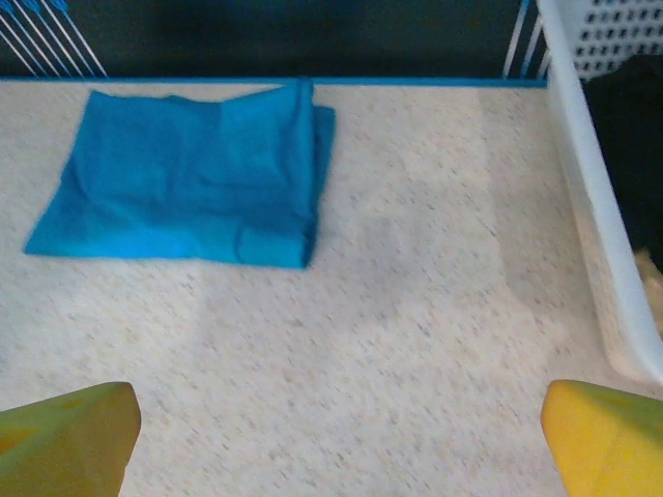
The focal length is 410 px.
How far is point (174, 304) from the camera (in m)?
0.35
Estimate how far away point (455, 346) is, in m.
0.30
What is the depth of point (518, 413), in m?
0.28
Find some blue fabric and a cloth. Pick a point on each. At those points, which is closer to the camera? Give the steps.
Blue fabric: pixel (173, 176), depth ≈ 39.4 cm
Cloth: pixel (625, 98), depth ≈ 32.3 cm
Depths: 32.3 < 39.4
Closer: cloth
